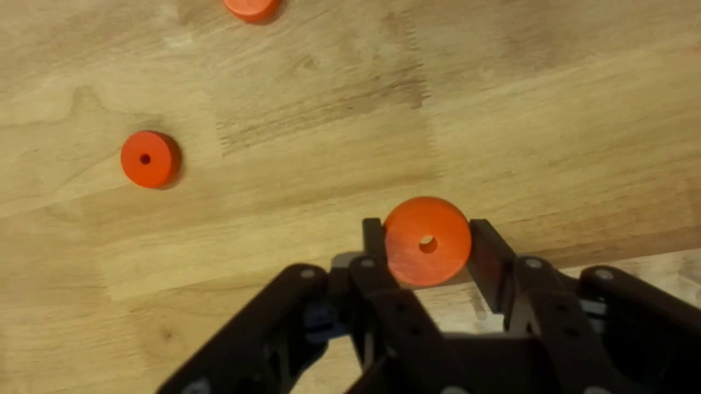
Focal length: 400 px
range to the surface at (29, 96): 10.7 inches
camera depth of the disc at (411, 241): 6.2 inches
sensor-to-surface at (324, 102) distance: 9.7 inches
